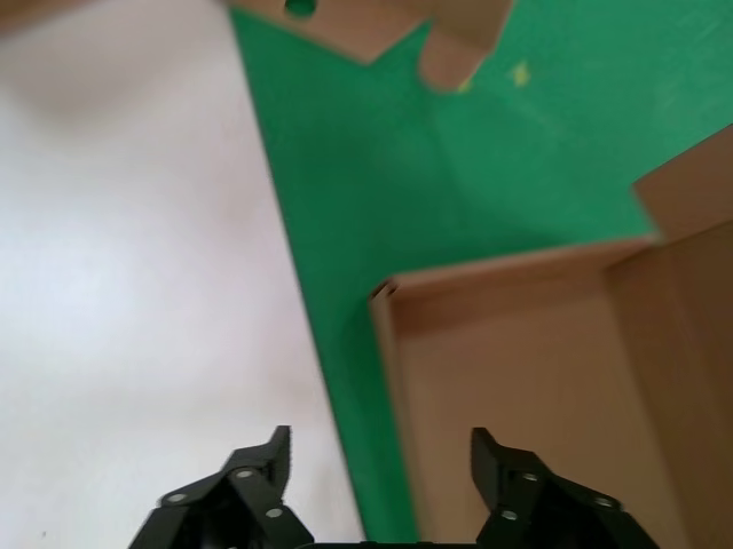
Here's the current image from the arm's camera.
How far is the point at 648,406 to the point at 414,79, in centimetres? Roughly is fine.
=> 28 cm
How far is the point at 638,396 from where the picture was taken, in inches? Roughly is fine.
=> 12 in
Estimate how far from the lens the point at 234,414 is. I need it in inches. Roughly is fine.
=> 10 in
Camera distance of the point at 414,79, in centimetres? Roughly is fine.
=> 33 cm
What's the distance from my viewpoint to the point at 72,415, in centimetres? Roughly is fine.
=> 23 cm
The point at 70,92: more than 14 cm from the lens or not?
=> Yep
